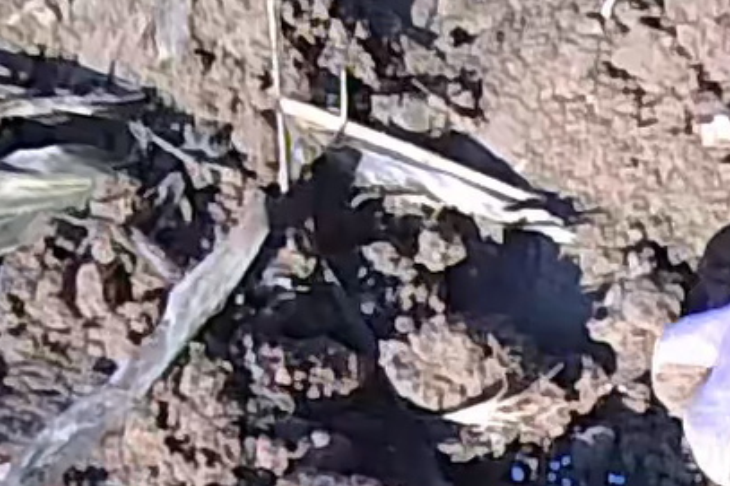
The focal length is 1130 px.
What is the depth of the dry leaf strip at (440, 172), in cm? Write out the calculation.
Edges: (280, 122), (574, 233)
Actual size ≈ 14.8 cm
Size in pixels = √((574 − 280)² + (233 − 122)²) = 314 px
Depth = focal length × actual size ÷ size in pixels = 1130 × 14.8 ÷ 314 = 53.3 cm
